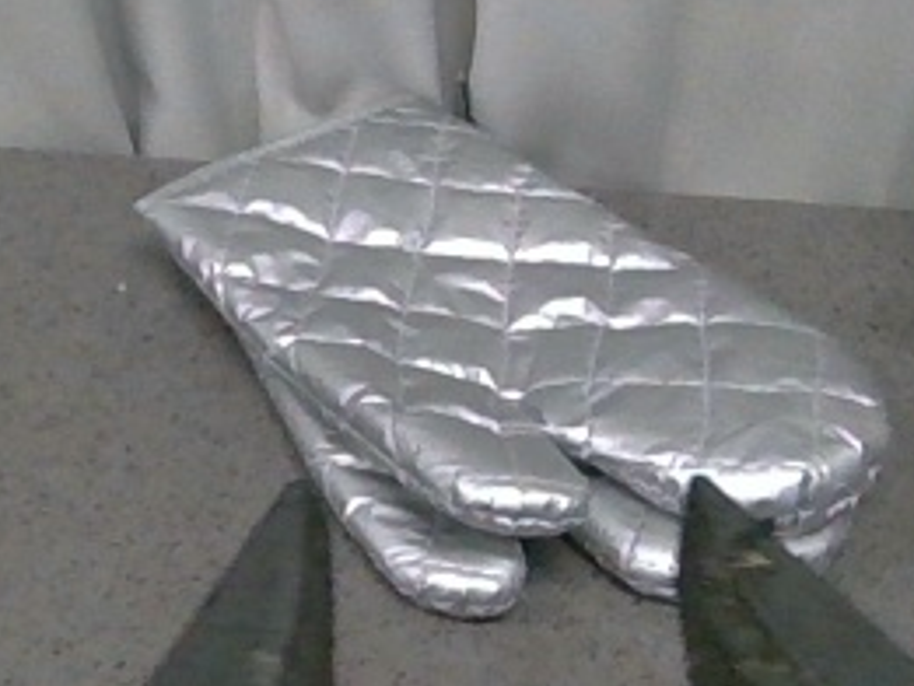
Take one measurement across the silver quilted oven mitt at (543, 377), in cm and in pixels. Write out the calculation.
True size ≈ 27.1 cm
Edges: (199, 173), (831, 548)
Size in the image = √((831 - 199)² + (548 - 173)²) = 735 px
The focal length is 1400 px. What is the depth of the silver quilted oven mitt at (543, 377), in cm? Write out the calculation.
Distance from the camera = focal length × true size / size in the image = 1400 × 27.1 / 735 = 51.6 cm
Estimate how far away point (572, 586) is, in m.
0.446
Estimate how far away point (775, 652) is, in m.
0.078
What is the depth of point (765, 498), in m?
0.422
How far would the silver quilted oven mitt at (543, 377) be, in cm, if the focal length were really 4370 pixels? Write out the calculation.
Distance from the camera = focal length × true size / size in the image = 4370 × 27.1 / 735 = 161.1 cm
